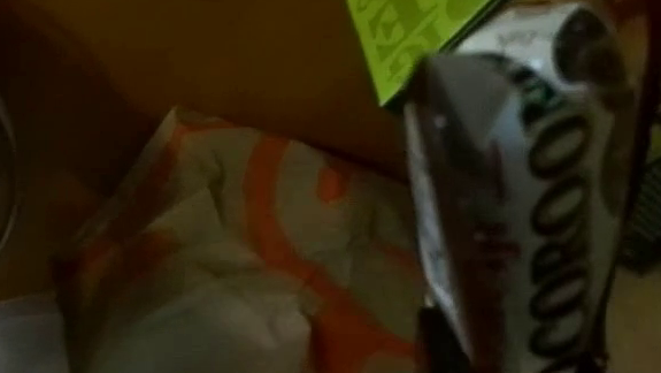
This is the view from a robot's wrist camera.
| measured distance point (x=131, y=164) to the packet at (x=575, y=172) | 27.1 centimeters |
| farther of point (x=9, y=282) and the packet at (x=575, y=172) | point (x=9, y=282) |
| camera range to point (x=131, y=164) | 34.8 centimeters |
| lens-to-point (x=124, y=220) distance | 32.2 centimeters |
| point (x=71, y=27) depth value | 30.5 centimeters |
| point (x=224, y=267) distance from lens | 27.6 centimeters |
